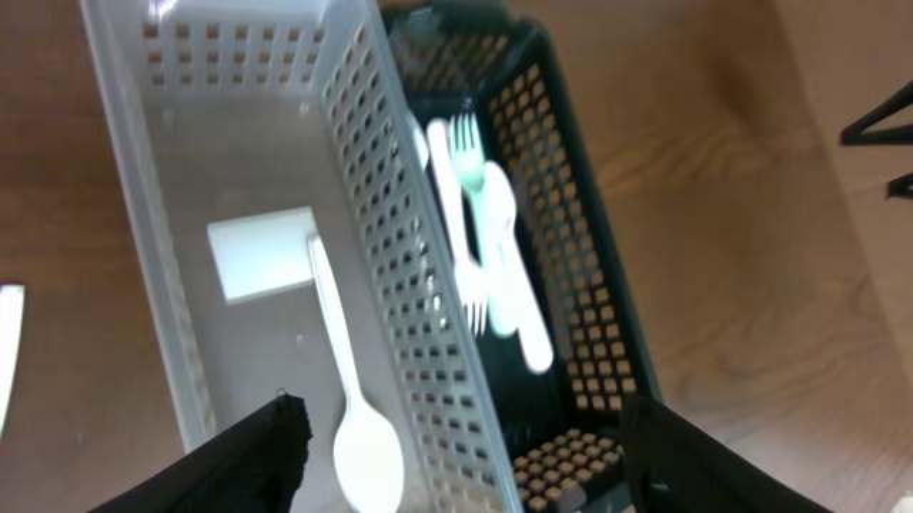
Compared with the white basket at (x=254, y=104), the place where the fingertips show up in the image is lower.
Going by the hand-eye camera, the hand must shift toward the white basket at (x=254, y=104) up.
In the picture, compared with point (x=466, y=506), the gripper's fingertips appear higher.
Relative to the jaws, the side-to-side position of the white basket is 13 cm left.
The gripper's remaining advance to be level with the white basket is 23 cm.
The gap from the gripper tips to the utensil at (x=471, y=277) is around 23 cm.
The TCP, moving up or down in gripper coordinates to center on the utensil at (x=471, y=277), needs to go 8 cm down.
